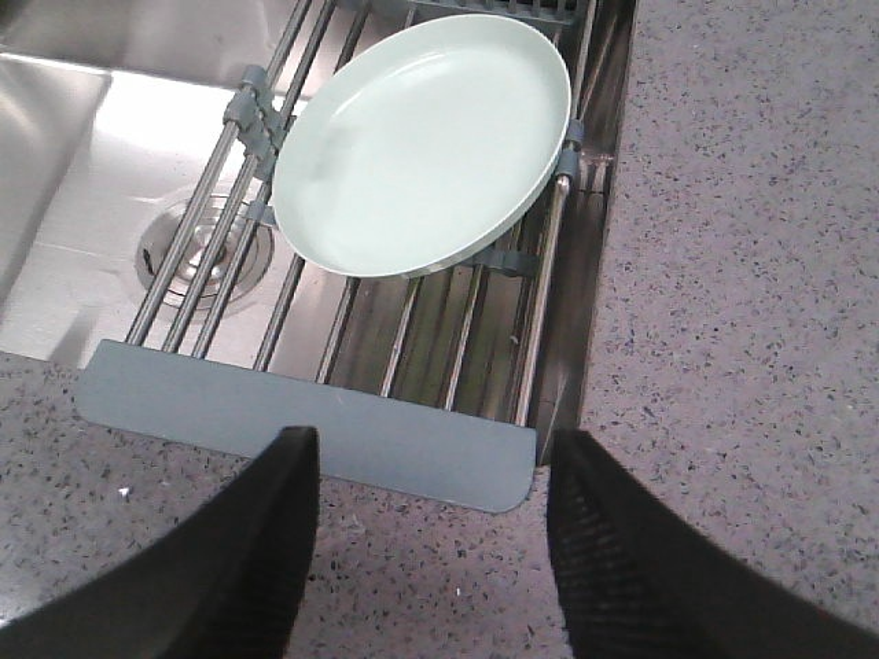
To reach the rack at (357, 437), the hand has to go left.
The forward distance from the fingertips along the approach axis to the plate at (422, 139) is 32.5 cm.
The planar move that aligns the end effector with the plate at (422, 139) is 0.9 cm left and 1.9 cm up.
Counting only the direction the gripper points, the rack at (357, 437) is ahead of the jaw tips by 13.5 cm.
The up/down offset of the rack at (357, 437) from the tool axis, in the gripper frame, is 7.7 cm down.
